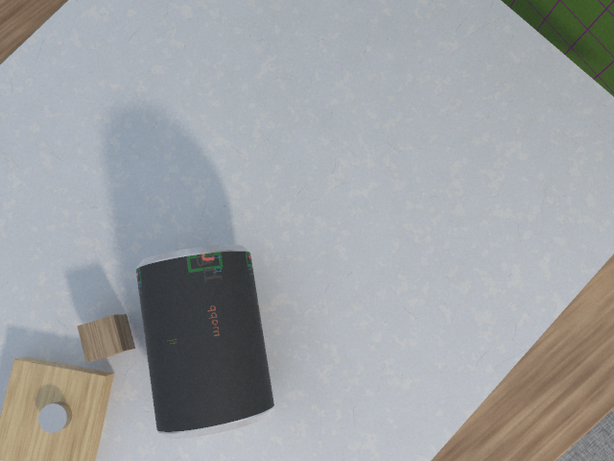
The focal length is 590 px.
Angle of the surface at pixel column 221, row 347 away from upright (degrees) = 64
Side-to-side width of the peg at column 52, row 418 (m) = 0.019
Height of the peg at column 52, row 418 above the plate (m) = 0.008
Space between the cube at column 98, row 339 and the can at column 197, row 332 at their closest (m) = 0.023
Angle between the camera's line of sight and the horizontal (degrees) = 82
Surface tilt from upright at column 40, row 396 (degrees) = 90
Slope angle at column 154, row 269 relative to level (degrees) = 28
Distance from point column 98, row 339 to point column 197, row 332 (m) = 0.092
